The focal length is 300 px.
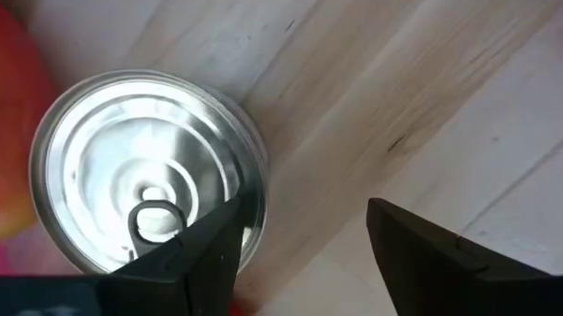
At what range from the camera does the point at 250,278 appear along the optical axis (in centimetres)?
15.6

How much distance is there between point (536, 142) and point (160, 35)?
0.555 ft

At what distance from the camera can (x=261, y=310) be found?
0.16 m

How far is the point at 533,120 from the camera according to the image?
0.13 meters

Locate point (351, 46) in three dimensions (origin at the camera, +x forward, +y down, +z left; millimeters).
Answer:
(126, -46, -29)

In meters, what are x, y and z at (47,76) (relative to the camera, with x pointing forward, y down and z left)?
(0.131, -0.036, 0.102)

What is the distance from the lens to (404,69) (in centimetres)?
12.7

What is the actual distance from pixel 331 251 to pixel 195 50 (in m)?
0.11

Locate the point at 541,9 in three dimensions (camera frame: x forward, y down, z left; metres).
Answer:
(0.118, -0.058, -0.102)

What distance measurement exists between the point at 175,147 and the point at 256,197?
3.4 centimetres

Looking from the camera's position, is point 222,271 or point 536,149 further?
point 536,149

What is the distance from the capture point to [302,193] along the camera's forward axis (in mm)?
143

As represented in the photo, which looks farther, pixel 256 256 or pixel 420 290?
pixel 256 256

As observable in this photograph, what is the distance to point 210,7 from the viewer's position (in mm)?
125

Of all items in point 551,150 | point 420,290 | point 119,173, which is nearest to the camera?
point 420,290

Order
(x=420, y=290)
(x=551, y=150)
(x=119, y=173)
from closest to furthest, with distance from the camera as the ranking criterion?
(x=420, y=290) → (x=119, y=173) → (x=551, y=150)

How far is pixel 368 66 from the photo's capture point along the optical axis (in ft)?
0.42

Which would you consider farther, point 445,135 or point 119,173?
point 445,135

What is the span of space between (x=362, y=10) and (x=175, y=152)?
3.64 inches

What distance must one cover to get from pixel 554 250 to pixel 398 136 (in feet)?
0.31

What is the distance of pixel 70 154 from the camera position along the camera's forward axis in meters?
0.11

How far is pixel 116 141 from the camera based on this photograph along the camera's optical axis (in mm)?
107

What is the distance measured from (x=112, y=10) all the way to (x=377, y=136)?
12.6 centimetres
